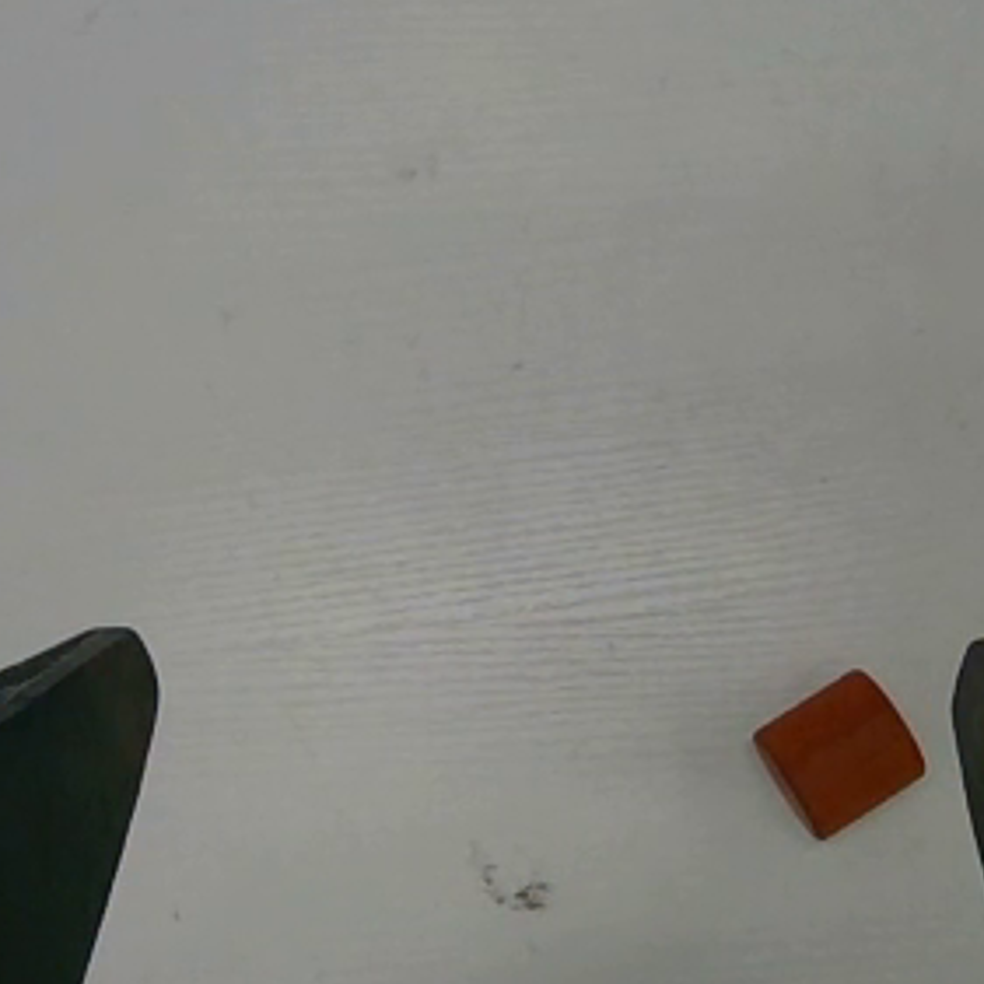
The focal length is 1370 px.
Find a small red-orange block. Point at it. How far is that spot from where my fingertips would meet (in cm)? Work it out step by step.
Where the fingertips would meet: pixel (551, 665), depth ≈ 14.9 cm
Small red-orange block: pixel (838, 751), depth ≈ 30.8 cm
Forward = object depth - fingertip depth = 30.8 - 14.9 = 15.9 cm
Right of the fingertips ≈ 5.9 cm
Down from the fingertips ≈ 3.7 cm
Straight-line distance = sqrt(forward^2 + right^2 + down^2) = sqrt(15.9^2 + 5.9^2 + 3.7^2) = 17.4 cm
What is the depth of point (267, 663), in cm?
33.3
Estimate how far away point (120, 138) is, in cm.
35.8
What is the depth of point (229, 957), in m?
0.321
